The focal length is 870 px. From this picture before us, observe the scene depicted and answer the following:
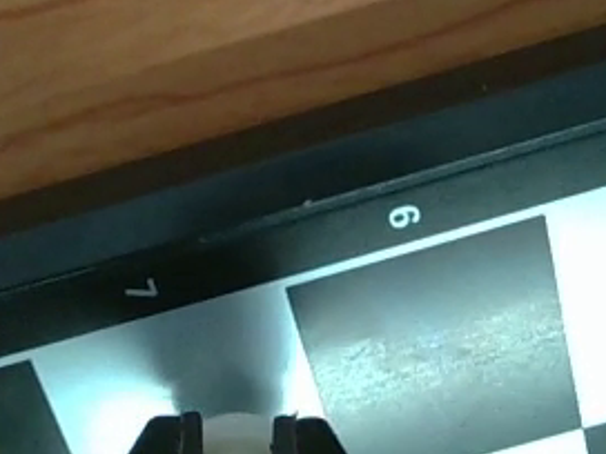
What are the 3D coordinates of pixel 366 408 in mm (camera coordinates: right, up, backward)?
(8, -23, -112)

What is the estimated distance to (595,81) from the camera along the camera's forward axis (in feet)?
0.326

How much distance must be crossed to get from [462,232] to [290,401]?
0.030 metres

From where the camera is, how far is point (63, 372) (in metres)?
0.105

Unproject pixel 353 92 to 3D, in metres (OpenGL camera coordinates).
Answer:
(0.006, 0.017, -0.112)

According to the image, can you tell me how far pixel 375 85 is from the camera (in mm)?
112

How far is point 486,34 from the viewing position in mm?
111

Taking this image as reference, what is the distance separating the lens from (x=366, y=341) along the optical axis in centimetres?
10.8

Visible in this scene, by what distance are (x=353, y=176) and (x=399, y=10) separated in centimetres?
2.4

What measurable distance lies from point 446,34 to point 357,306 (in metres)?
0.036

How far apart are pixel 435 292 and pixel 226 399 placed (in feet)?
0.094

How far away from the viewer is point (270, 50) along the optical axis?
0.108 meters

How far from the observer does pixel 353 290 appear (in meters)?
0.105

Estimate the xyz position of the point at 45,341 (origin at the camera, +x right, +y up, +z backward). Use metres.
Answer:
(-0.031, -0.014, -0.103)

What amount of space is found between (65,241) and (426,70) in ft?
0.164

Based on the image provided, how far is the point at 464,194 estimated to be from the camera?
4.01 inches

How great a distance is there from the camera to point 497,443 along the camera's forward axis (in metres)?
0.117

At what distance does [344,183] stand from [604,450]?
0.052 m
